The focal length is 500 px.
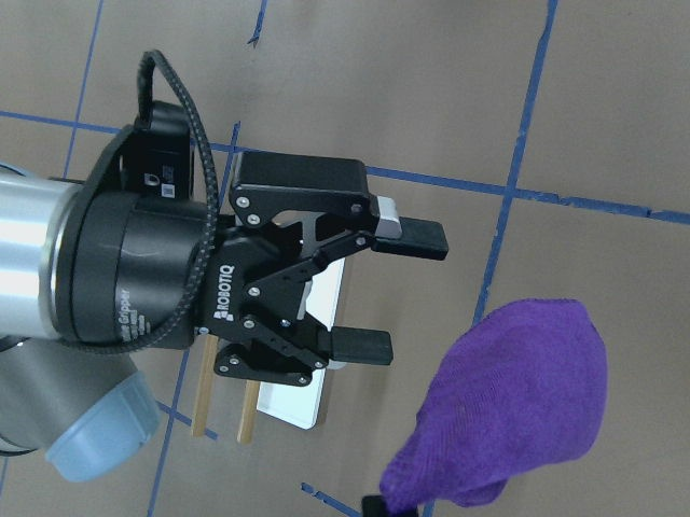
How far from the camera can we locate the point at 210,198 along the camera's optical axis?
231 millimetres

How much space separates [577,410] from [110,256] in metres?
0.223

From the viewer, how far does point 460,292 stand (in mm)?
542

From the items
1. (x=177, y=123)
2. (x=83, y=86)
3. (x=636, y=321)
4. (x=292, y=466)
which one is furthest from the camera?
(x=83, y=86)

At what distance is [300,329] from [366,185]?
9.3 cm

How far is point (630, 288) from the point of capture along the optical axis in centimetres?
46.2

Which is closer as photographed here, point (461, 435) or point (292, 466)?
point (461, 435)

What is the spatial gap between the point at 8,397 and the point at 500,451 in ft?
1.054

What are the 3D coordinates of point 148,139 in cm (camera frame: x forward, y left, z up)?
(27.2, 10.8, 6.4)

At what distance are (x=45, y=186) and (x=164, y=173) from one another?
0.211ft

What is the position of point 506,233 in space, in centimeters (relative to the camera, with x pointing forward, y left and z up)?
(52.3, -16.8, 2.5)

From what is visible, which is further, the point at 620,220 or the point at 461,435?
the point at 620,220

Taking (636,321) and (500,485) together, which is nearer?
(500,485)

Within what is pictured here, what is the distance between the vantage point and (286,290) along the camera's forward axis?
0.251 m

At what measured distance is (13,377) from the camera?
1.072ft

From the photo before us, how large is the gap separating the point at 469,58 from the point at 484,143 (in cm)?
10.1

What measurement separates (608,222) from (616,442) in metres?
0.205

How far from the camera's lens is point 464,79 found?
1.832 feet

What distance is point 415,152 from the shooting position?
582 mm

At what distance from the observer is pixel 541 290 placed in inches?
19.71

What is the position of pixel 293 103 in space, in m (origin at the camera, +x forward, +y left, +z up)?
(0.678, 0.071, 0.208)

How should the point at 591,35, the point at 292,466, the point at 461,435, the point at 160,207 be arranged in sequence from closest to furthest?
the point at 461,435 → the point at 160,207 → the point at 591,35 → the point at 292,466

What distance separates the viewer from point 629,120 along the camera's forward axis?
0.473 m
